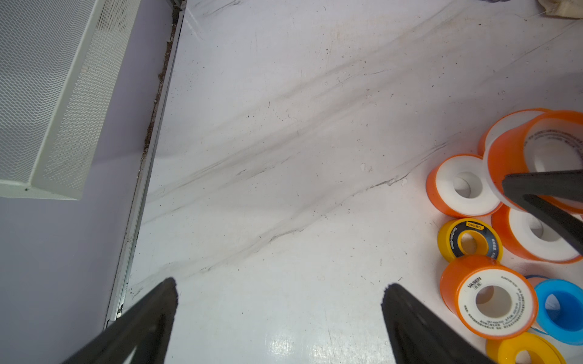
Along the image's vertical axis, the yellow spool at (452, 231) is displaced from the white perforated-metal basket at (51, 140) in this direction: down.
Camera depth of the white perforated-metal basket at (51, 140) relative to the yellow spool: closer.
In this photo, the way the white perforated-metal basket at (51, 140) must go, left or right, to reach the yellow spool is right.
